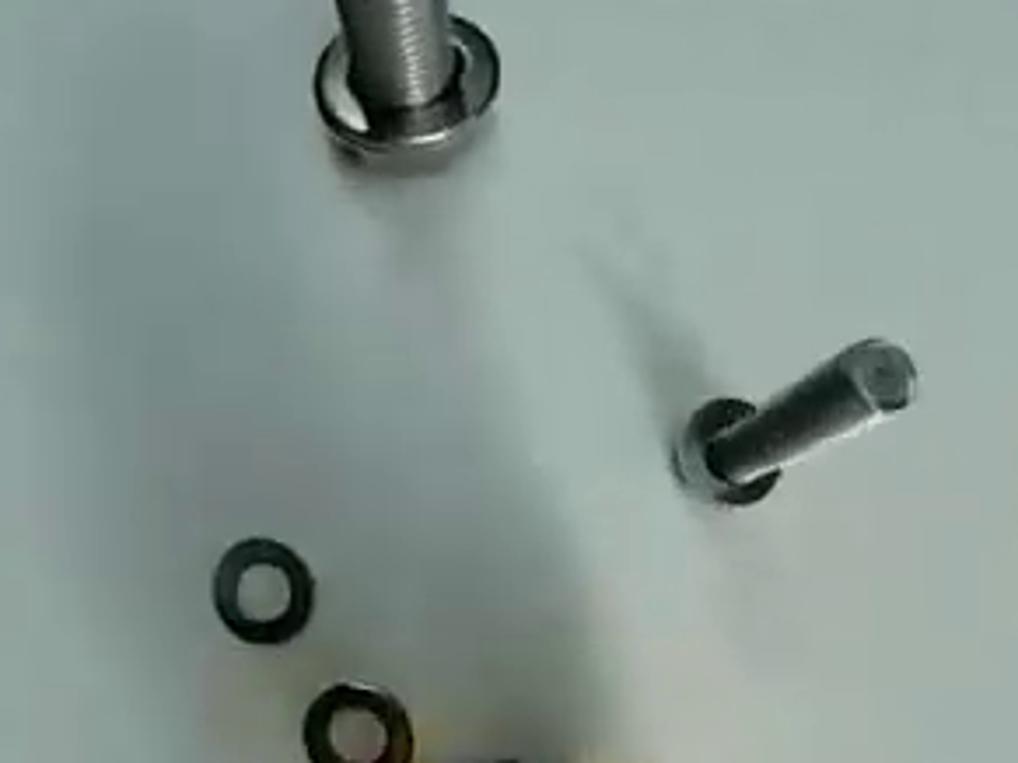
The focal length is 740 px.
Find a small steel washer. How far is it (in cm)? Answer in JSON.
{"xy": [253, 554], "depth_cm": 13.1}
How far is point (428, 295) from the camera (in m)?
0.139
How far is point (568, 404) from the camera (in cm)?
13.5
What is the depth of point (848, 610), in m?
0.127
